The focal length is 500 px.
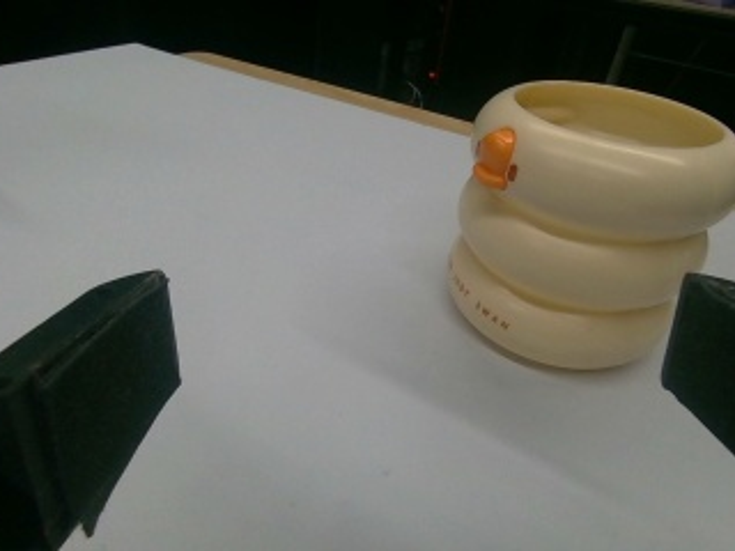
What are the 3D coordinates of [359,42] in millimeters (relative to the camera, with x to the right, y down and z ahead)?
(-23, -705, 1504)

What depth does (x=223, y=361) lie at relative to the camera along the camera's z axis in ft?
0.678

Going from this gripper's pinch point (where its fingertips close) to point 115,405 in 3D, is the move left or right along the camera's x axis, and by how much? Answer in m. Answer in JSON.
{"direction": "left", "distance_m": 0.047}

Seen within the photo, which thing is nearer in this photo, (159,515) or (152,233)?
(159,515)

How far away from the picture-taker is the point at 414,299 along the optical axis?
247 mm

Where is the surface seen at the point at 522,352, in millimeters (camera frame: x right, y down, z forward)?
(64, 32, 204)

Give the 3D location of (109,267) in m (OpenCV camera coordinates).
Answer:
(-0.130, -0.004, 0.253)

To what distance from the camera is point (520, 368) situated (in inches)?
8.38

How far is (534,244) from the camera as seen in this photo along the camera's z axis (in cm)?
18.1

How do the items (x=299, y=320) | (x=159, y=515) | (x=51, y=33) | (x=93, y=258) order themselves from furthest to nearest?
(x=51, y=33), (x=93, y=258), (x=299, y=320), (x=159, y=515)

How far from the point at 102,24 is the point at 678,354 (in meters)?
1.530

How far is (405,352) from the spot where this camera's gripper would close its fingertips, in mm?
108

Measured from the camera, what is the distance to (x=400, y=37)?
5.987ft

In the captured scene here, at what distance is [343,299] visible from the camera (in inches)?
9.59

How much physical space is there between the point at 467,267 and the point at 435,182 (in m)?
0.156

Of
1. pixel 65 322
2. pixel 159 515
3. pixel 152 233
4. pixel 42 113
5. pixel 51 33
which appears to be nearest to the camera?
pixel 65 322

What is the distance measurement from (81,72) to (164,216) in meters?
0.309

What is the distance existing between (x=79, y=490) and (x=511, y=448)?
15.1cm

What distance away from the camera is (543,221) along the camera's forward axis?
177 mm

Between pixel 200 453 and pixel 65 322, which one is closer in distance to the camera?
pixel 65 322

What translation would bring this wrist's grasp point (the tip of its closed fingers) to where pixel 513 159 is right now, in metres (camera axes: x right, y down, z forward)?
(0.040, -0.047, 0.061)

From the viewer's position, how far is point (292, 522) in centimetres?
15.4

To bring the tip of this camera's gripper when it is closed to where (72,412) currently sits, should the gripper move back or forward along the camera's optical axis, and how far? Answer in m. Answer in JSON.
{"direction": "back", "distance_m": 0.051}

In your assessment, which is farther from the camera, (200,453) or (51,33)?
(51,33)

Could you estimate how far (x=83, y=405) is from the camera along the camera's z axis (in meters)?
0.064

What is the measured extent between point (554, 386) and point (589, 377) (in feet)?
0.058

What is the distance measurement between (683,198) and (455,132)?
355mm
